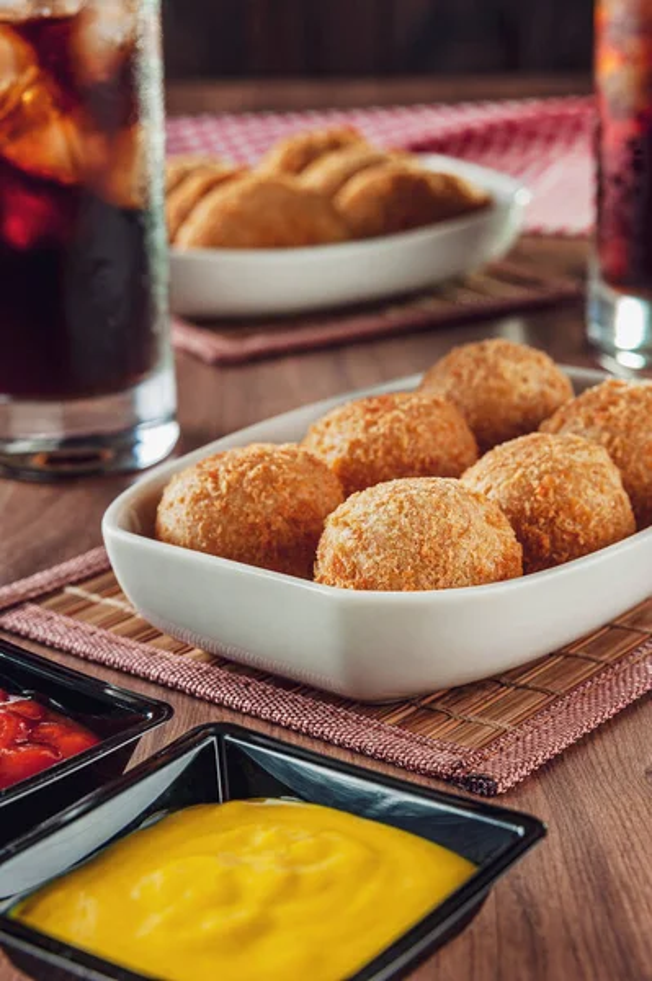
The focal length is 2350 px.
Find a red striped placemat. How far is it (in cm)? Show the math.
Location: (384, 316)
Edges: (178, 349), (577, 280)
Apparent size = sqrt((577 - 178)^2 + (349 - 280)^2) = 405 px
Real size: about 17.3 cm
Depth = focal length * real size / apparent size = 2350 * 17.3 / 405 = 100.4 cm
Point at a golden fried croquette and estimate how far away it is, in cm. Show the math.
Location: (417, 538)
Edges: (319, 542), (515, 537)
Apparent size = sqrt((515 - 319)^2 + (542 - 537)^2) = 196 px
Real size: about 5.5 cm
Depth = focal length * real size / apparent size = 2350 * 5.5 / 196 = 65.9 cm
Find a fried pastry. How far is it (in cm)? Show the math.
Location: (262, 216)
Edges: (183, 223), (337, 213)
Apparent size = sqrt((337 - 183)^2 + (223 - 213)^2) = 154 px
Real size: about 6.6 cm
Depth = focal length * real size / apparent size = 2350 * 6.6 / 154 = 100.7 cm
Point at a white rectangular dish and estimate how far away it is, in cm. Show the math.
Location: (350, 259)
Edges: (174, 301), (523, 213)
Apparent size = sqrt((523 - 174)^2 + (301 - 213)^2) = 360 px
Real size: about 15.3 cm
Depth = focal length * real size / apparent size = 2350 * 15.3 / 360 = 99.9 cm
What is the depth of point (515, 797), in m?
0.625
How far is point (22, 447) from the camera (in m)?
0.820
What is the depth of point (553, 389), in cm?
76.0
